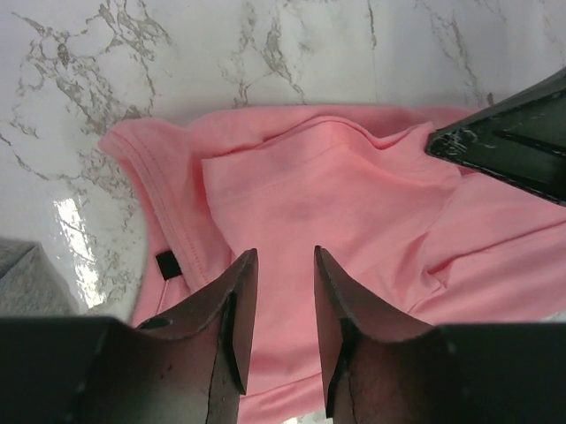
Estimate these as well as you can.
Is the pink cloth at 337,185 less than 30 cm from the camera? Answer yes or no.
Yes.
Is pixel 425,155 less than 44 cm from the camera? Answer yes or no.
Yes.
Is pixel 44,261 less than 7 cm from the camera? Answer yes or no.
No.
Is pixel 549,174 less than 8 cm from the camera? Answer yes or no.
No.
